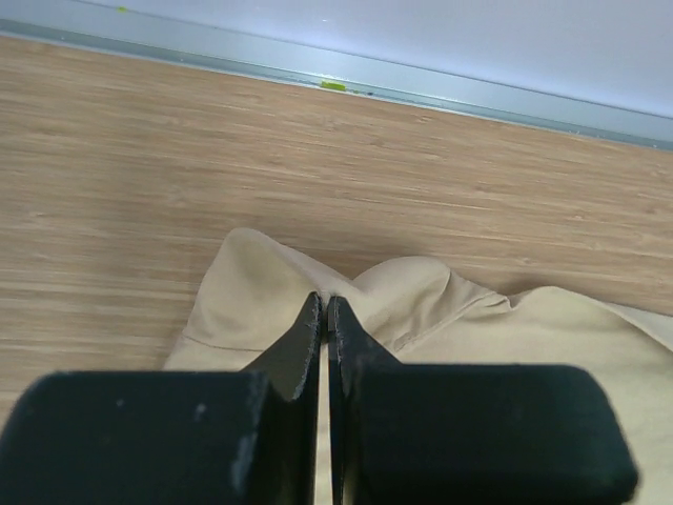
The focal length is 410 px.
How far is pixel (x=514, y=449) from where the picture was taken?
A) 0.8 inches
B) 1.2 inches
B) 1.2 inches
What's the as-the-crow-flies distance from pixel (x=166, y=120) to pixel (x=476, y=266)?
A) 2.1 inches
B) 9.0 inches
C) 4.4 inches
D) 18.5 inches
B) 9.0 inches
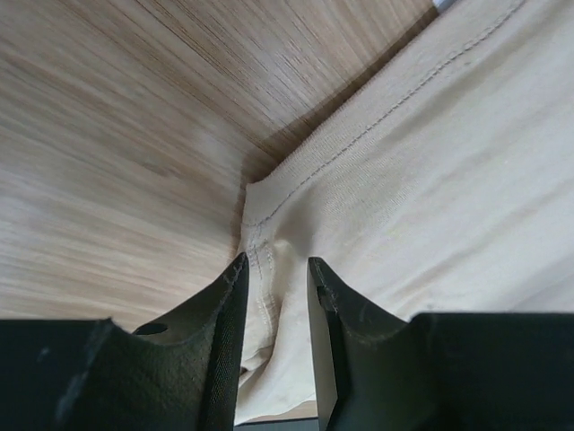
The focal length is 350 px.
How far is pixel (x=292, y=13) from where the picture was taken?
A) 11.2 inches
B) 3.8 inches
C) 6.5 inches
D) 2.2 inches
B) 3.8 inches
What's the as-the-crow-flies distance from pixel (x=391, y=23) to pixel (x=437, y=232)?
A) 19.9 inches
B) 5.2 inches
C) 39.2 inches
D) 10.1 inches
B) 5.2 inches
